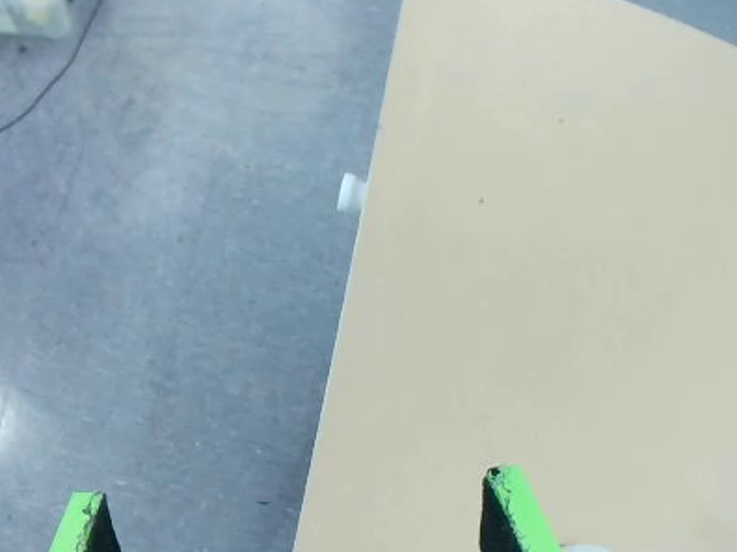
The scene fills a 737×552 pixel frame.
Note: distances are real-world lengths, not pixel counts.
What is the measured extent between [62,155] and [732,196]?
1.393 meters

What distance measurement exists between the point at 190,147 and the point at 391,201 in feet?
3.728

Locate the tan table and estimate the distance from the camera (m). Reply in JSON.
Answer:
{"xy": [628, 233], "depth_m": 0.456}

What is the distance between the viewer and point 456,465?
0.391 metres

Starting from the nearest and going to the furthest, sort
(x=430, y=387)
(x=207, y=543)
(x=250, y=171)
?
1. (x=430, y=387)
2. (x=207, y=543)
3. (x=250, y=171)

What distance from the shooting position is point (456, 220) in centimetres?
43.9

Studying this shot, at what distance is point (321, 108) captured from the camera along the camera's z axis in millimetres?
1527

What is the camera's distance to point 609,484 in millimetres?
400

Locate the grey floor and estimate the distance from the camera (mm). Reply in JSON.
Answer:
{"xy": [71, 272], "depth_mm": 1359}

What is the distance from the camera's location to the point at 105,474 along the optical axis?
1247mm

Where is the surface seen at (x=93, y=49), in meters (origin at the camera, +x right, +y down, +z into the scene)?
(-0.673, -0.578, 1.518)

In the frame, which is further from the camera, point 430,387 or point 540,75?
point 540,75

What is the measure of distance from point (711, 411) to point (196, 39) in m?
1.470

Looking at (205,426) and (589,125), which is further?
(205,426)

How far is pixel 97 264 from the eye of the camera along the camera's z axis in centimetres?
137.0

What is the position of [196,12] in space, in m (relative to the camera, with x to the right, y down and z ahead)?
(-0.425, -0.674, 1.574)

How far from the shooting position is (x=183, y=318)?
1355 millimetres

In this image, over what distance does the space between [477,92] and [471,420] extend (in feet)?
0.769

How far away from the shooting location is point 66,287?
135.0 cm
